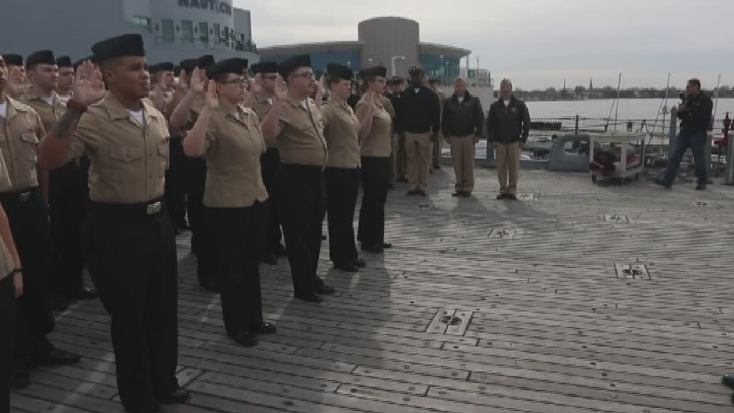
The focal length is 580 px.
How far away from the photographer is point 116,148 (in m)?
2.87

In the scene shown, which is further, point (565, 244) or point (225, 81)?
point (565, 244)

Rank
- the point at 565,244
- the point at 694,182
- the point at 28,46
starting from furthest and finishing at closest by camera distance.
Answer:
the point at 28,46 > the point at 694,182 > the point at 565,244

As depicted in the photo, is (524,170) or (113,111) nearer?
(113,111)

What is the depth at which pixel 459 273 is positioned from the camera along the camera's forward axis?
17.7ft

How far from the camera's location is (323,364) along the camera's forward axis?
3.65 meters

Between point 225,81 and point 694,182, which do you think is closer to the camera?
point 225,81

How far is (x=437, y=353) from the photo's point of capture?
3.74 meters

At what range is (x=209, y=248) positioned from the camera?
5.22 m

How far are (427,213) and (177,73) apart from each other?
3.80 metres

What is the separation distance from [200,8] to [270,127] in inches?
1403

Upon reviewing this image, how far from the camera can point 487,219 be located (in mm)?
7737

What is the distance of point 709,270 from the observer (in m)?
5.29

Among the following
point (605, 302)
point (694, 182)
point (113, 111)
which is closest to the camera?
point (113, 111)

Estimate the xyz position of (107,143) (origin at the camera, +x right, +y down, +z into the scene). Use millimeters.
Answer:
(-1241, -303, 2863)

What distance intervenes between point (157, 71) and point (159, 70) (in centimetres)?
5

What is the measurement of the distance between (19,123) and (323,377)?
2.50 m

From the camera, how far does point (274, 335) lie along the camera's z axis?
414cm

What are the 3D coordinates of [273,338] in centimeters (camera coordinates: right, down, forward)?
(-64, 91, 409)

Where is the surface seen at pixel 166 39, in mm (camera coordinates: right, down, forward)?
(-11741, -9872, 34622)

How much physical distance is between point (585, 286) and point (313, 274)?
92.9 inches

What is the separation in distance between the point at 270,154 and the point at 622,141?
7.34 m

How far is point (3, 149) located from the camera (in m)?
3.68
